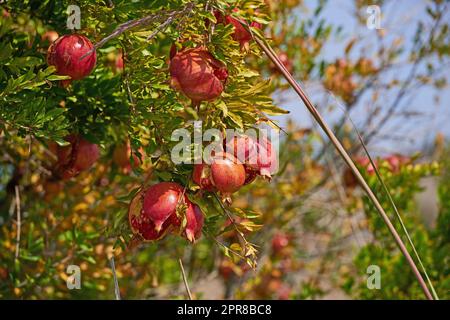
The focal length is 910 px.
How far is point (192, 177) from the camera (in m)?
1.425
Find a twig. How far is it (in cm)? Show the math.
Location: (345, 158)
Endpoints: (243, 24), (431, 298)
Apparent size = sqrt((431 - 243)**2 + (298 - 24)**2) = 332 px
Actual size ~ 48.4 cm
Depth = focal length * actual size / apparent size = 910 * 48.4 / 332 = 132.7 cm
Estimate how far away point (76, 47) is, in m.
1.413
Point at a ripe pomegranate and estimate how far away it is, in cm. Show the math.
Location: (197, 74)
Endpoints: (172, 58), (222, 90)
Apparent size = sqrt((222 - 172)**2 + (90 - 58)**2) = 59 px
Actual size ~ 8.8 cm
Depth = focal length * actual size / apparent size = 910 * 8.8 / 59 = 135.7 cm
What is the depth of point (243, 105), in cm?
141.5
